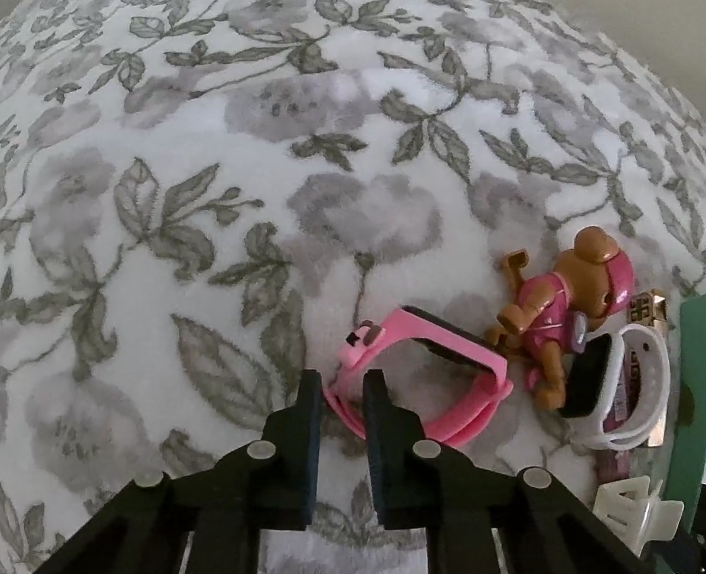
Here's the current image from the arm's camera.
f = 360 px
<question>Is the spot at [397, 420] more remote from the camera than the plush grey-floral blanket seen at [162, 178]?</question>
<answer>nope</answer>
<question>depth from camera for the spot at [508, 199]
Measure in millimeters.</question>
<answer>169 mm</answer>
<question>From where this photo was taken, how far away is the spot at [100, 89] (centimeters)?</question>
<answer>17.4 cm</answer>
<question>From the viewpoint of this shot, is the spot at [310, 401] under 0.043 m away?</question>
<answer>nope</answer>
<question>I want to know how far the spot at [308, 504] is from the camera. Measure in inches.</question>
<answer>2.7 in</answer>
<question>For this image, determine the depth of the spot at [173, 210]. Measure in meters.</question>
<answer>0.151 m</answer>
